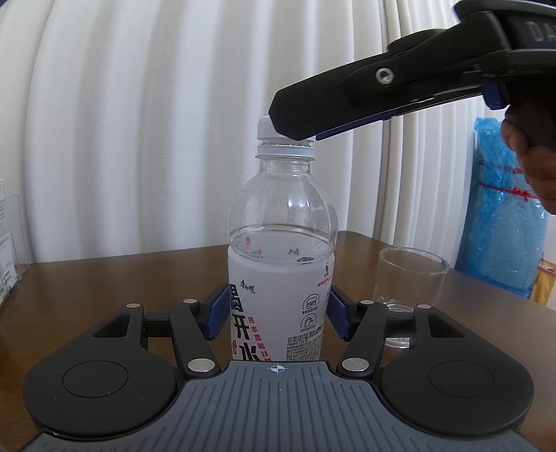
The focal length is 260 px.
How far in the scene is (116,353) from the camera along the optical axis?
6.2 cm

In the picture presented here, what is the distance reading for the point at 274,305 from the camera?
0.116m

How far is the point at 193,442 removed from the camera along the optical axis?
0.038 m

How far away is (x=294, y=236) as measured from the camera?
112mm

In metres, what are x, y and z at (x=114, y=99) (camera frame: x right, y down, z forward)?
(-0.289, -0.237, 0.354)

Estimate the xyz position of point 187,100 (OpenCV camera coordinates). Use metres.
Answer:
(-0.169, -0.250, 0.426)

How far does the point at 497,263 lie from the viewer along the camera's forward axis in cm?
77.9

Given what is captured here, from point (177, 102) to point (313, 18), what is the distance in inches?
14.67

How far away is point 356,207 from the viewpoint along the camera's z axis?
0.658 metres

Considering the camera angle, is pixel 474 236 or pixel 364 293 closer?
pixel 364 293

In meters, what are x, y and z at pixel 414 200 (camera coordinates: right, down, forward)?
(0.386, -0.093, 0.659)

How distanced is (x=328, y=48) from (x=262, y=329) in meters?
0.615

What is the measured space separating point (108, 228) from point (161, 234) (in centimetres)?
10.5

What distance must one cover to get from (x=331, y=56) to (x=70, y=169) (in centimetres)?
59.5

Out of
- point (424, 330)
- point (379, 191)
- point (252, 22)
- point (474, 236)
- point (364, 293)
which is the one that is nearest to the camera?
point (424, 330)

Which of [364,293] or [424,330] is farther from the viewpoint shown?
[364,293]

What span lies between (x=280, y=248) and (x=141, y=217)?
0.429 metres

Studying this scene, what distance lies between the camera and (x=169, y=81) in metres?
0.395

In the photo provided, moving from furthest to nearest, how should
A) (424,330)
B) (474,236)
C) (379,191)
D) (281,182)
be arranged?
1. (474,236)
2. (379,191)
3. (281,182)
4. (424,330)

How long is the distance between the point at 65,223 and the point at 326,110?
19.31 inches

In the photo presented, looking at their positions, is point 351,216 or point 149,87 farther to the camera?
point 351,216

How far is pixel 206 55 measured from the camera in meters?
0.416

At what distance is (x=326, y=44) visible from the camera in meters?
0.486
